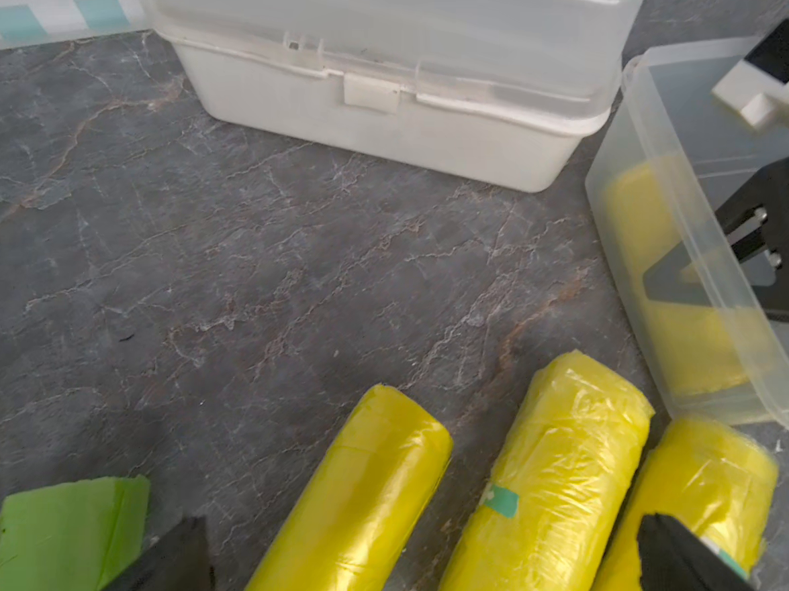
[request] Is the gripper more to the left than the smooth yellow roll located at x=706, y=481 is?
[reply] yes
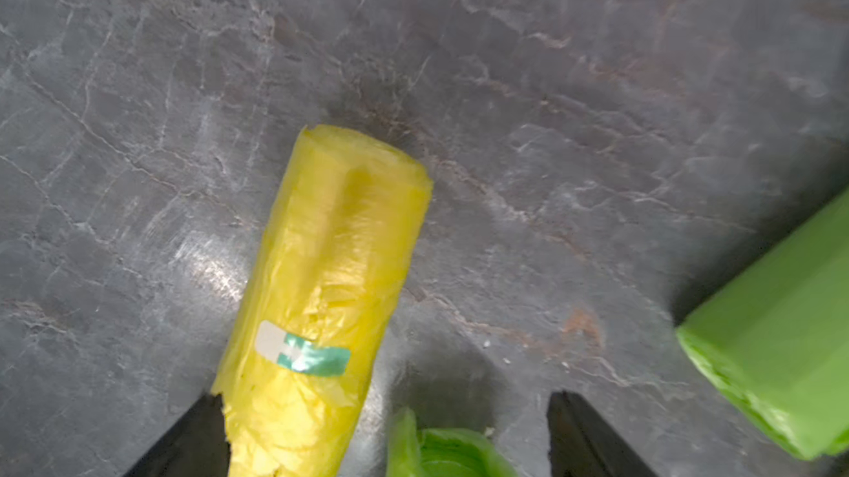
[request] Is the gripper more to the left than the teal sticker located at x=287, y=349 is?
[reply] no
